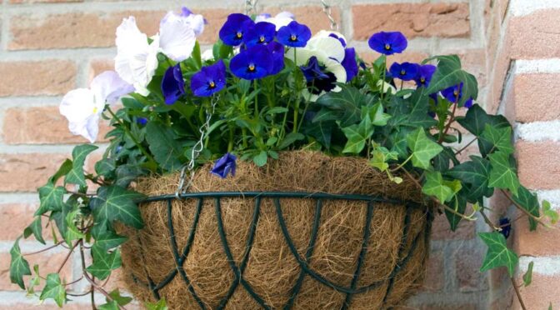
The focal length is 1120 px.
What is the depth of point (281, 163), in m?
1.087
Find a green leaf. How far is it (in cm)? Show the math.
Position in the image: (346, 104)
Edge pixels: (316, 102), (372, 104)
Apparent size = sqrt((372 - 316)^2 + (104 - 102)^2) = 56 px
Physical size ≈ 5.7 cm
Distance = focal length * physical size / apparent size = 1120 * 5.7 / 56 = 114.0 cm
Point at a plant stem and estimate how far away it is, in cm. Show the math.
Position in the image: (131, 135)
Edge pixels: (107, 106), (154, 163)
Apparent size = sqrt((154 - 107)^2 + (163 - 106)^2) = 74 px
Physical size ≈ 7.7 cm
Distance = focal length * physical size / apparent size = 1120 * 7.7 / 74 = 116.5 cm
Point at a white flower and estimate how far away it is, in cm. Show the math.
Position in the image: (92, 103)
Edge pixels: (68, 128), (118, 76)
Apparent size = sqrt((118 - 68)^2 + (128 - 76)^2) = 72 px
Physical size ≈ 7.5 cm
Distance = focal length * physical size / apparent size = 1120 * 7.5 / 72 = 116.7 cm
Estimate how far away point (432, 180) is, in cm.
110.4
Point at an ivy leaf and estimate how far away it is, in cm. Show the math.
Position in the image: (117, 206)
Edge pixels: (93, 198), (141, 215)
Apparent size = sqrt((141 - 93)^2 + (215 - 198)^2) = 51 px
Physical size ≈ 5.0 cm
Distance = focal length * physical size / apparent size = 1120 * 5.0 / 51 = 109.8 cm
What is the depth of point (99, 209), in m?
1.128
